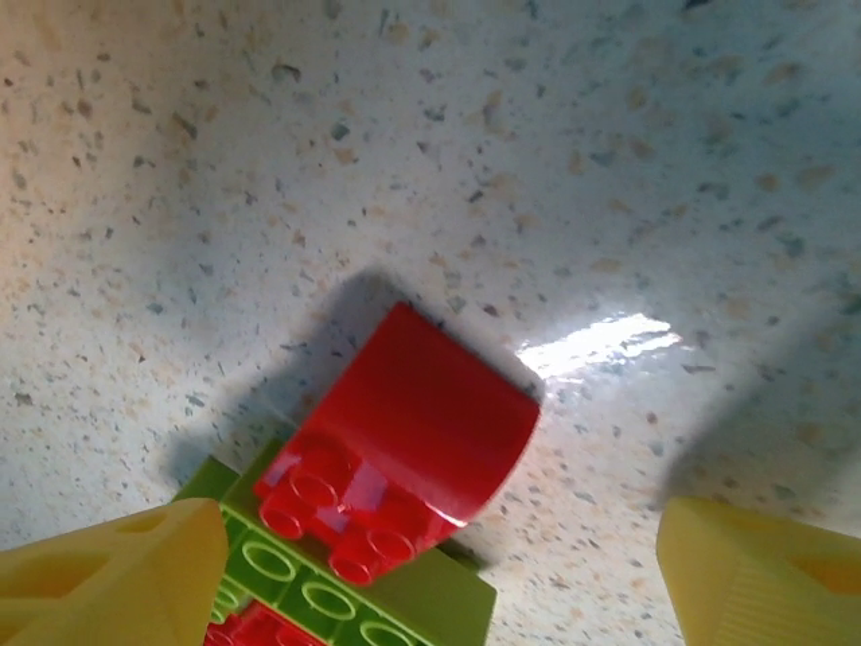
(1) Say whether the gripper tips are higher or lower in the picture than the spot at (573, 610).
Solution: higher
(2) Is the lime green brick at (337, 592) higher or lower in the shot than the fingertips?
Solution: lower
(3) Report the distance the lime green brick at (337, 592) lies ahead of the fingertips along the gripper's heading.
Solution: ~0.7 centimetres
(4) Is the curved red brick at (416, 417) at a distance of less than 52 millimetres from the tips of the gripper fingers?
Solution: yes
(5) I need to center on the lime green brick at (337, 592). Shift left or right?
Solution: left
